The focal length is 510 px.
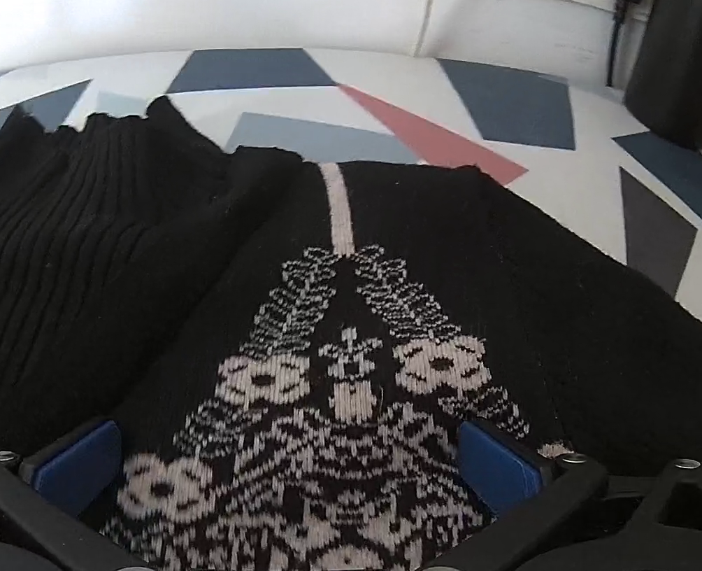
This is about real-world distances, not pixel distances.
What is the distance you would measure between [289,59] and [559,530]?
0.36 meters

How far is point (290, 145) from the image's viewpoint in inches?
10.83

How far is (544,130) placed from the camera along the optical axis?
0.32 m

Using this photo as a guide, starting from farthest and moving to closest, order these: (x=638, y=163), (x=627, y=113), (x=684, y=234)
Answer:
(x=627, y=113) > (x=638, y=163) > (x=684, y=234)

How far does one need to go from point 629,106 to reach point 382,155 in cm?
24.0

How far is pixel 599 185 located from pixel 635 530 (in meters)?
0.26

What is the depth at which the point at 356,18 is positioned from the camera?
0.36 m

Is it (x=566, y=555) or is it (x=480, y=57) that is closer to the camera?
(x=566, y=555)

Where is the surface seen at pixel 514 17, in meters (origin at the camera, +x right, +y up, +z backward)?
(0.134, 0.210, -0.363)

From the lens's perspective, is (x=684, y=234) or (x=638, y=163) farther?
(x=638, y=163)

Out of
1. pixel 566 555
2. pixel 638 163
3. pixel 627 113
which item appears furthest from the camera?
pixel 627 113

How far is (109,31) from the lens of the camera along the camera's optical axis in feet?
1.12

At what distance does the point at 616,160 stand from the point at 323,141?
19.1 cm

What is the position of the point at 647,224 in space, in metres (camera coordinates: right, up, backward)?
(0.171, 0.036, -0.265)

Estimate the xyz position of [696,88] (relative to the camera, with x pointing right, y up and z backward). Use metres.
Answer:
(0.264, 0.147, -0.312)

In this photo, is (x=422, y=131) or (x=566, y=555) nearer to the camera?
(x=566, y=555)

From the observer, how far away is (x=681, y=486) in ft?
0.25

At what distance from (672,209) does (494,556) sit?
29.5cm

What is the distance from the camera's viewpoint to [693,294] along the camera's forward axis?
9.11 inches

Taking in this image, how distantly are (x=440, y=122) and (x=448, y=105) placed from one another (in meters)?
0.03

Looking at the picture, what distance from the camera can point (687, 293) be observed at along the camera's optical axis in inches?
9.09

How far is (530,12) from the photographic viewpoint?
0.36 metres

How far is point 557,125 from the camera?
1.065 feet
